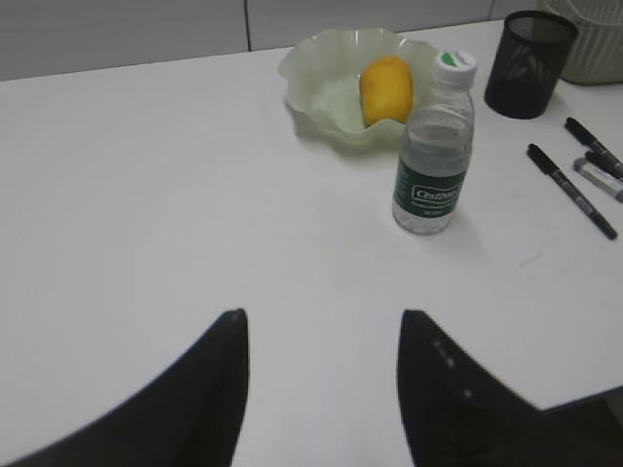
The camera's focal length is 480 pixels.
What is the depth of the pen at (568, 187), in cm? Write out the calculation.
True span ≈ 13.4 cm
Opposite edges: (528, 147), (616, 236)
Span in pixels = √((616 - 528)² + (236 - 147)²) = 125 px
Depth = focal length · true span / span in pixels = 480 · 13.4 / 125 = 51.5 cm
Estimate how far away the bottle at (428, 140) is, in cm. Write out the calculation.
True span ≈ 5.7 cm
Opposite edges: (403, 135), (472, 149)
Span in pixels = √((472 - 403)² + (149 - 135)²) = 70 px
Depth = focal length · true span / span in pixels = 480 · 5.7 / 70 = 39.1 cm
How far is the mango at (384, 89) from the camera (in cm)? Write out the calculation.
True span ≈ 5.9 cm
Opposite edges: (360, 91), (412, 87)
Span in pixels = √((412 - 360)² + (91 - 87)²) = 52 px
Depth = focal length · true span / span in pixels = 480 · 5.9 / 52 = 54.5 cm
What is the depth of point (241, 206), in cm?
47.9
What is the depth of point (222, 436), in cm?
9.5
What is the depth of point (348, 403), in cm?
34.7
